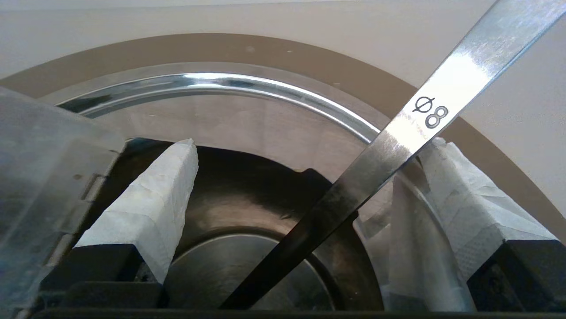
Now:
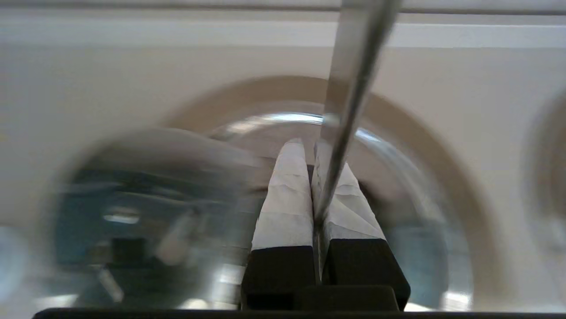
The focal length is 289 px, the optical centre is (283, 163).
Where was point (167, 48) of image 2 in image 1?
[34, 16]
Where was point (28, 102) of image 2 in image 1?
out of view
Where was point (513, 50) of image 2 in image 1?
out of view
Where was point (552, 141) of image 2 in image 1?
out of view
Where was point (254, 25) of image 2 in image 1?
out of view
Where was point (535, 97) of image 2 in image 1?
out of view
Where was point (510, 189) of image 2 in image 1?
out of view
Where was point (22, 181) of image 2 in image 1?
out of view
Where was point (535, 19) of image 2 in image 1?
out of view
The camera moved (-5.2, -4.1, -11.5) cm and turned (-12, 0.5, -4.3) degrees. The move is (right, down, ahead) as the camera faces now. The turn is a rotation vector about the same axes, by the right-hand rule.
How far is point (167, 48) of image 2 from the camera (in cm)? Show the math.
Same point in image 1: (34, 16)
Lens distortion: small
Without the rotation = (34, 16) rotated by (12, -0.5, 4.3) degrees = (6, -95)
Parallax in x = 6 - 167 = -161 px
Pixels from centre = 6 - 283 = -277 px
Depth = (focal length * move right - pixels from centre * move ahead) / parallax = (289 * (-5.2) - (-277) * (-11.5)) / (-161) = (-1502.8 - 3185.5) / (-161) = -4688.3 / (-161) = 29.1 cm
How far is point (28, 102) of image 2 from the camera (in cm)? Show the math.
Same point in image 1: out of view, so can't triangulate
Estimated depth ≈ 25.9 cm
